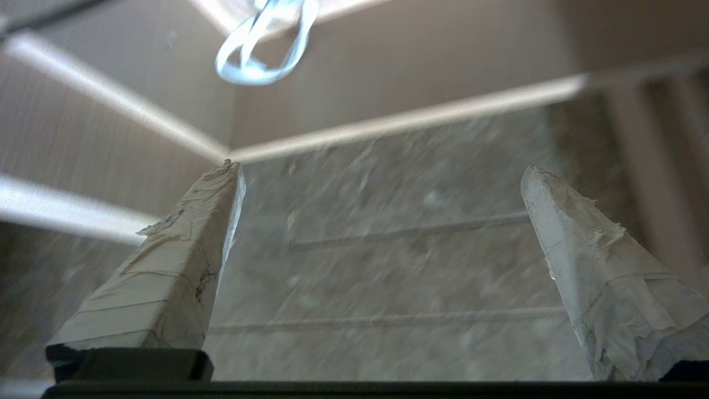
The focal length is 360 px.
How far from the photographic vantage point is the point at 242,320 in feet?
1.36

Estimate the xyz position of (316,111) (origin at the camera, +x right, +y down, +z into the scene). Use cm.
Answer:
(-3.4, -7.6, 30.5)

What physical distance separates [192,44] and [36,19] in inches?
4.76

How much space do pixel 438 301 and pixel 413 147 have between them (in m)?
0.17

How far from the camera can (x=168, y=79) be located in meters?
0.28

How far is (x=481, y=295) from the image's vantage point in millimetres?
331

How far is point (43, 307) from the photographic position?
54.8 centimetres

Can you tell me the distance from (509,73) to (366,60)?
0.374ft

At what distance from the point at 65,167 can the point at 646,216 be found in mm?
429

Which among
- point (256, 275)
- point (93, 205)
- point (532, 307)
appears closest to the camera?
point (93, 205)

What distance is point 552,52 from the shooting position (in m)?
0.24

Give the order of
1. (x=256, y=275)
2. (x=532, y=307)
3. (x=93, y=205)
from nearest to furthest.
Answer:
(x=93, y=205), (x=532, y=307), (x=256, y=275)

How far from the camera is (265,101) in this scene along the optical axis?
329mm

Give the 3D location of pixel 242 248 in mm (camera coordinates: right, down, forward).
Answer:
(-141, 60, 443)

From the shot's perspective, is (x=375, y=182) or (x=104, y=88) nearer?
(x=104, y=88)

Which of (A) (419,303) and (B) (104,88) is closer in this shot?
(B) (104,88)

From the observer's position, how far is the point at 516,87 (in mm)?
244

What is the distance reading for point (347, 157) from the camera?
1.397 ft

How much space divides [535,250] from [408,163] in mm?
153

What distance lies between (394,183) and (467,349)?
0.18m

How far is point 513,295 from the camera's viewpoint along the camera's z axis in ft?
1.05

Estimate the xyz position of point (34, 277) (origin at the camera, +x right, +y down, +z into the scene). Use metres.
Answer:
(-0.522, 0.126, 0.572)
